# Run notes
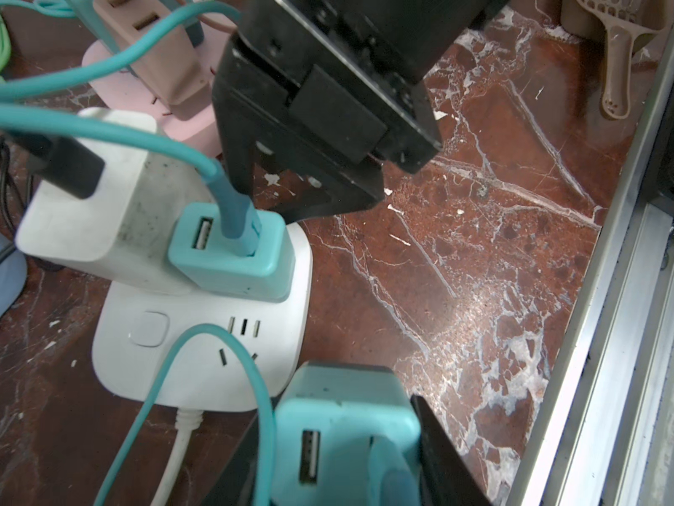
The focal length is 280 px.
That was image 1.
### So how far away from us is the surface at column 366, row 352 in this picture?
Approx. 17.3 cm.

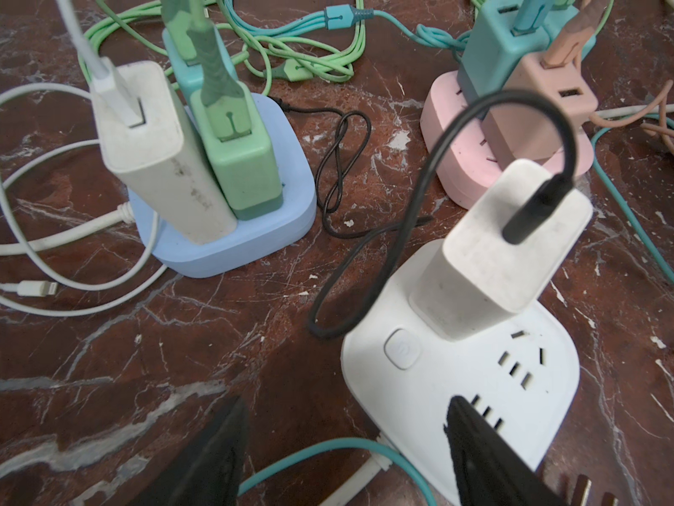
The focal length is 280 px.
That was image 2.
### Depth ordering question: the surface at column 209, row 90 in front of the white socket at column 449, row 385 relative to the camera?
Yes.

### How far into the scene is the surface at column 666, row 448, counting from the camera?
Approx. 14.7 cm.

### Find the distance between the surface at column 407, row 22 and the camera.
Approx. 26.7 cm.

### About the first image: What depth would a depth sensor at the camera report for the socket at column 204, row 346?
Approx. 14.1 cm.

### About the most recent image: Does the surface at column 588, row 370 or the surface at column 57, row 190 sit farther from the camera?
The surface at column 57, row 190.

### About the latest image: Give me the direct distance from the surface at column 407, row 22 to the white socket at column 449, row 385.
Approx. 29.7 cm.

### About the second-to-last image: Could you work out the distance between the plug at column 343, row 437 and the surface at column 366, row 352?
Approx. 10.1 cm.

